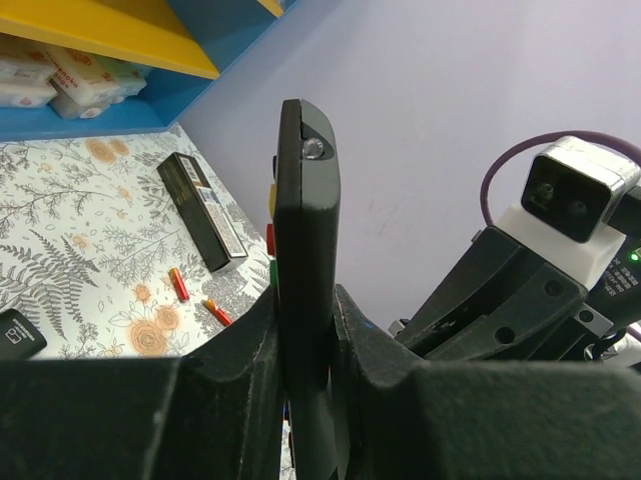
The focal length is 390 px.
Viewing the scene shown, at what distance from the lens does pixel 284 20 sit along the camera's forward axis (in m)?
0.683

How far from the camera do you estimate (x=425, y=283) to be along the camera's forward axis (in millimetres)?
745

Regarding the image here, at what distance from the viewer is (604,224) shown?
0.636 ft

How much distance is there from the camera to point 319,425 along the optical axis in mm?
110

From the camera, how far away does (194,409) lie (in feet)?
0.126

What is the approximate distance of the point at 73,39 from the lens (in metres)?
0.331

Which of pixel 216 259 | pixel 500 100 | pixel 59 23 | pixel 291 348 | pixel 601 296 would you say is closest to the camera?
pixel 291 348

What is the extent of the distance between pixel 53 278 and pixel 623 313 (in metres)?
0.438

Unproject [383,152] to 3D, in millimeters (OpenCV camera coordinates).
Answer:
(126, -163, 702)

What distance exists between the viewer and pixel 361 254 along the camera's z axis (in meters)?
0.758

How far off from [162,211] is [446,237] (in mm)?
483

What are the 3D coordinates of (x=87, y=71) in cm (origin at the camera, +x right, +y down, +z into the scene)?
(-26.4, -20.2, 45.5)

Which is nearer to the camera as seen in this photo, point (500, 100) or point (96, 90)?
point (96, 90)

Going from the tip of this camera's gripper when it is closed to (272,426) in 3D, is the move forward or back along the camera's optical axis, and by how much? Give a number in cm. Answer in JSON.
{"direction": "back", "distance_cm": 7.2}

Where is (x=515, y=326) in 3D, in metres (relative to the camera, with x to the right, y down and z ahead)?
(0.095, 0.039, 0.183)

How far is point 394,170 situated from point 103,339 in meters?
0.533

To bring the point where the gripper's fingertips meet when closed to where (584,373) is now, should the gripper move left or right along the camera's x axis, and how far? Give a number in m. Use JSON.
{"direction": "right", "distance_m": 0.025}

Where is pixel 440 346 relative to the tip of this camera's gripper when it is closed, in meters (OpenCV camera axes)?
(0.062, 0.031, 0.035)

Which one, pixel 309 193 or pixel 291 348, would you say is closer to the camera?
pixel 309 193

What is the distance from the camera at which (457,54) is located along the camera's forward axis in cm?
63.6

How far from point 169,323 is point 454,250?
51.0 cm

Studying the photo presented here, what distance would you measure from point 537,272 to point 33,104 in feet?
1.635

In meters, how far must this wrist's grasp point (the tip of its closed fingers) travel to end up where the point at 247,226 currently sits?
0.587

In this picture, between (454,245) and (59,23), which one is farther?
(454,245)

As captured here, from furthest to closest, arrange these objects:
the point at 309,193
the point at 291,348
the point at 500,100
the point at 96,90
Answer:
the point at 500,100 → the point at 96,90 → the point at 291,348 → the point at 309,193

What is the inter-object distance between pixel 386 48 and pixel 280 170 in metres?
0.672

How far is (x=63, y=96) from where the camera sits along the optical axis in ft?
1.459
